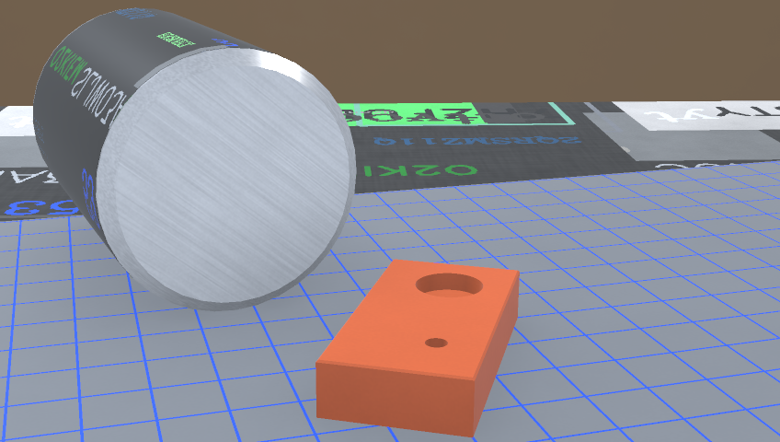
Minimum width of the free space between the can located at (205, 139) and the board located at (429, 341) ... 1.8 centimetres
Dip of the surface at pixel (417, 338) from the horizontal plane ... 0 deg
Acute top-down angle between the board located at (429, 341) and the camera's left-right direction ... 76 deg
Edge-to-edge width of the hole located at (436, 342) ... 0.5 centimetres
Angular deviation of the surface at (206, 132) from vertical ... 0 deg
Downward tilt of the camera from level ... 18 deg
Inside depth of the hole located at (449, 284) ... 0.5 centimetres
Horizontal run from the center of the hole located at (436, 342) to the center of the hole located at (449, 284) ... 3.8 centimetres
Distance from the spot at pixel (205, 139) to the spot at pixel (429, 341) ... 8.2 centimetres
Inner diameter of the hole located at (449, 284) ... 1.8 centimetres
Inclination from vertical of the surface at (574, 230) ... 90 deg
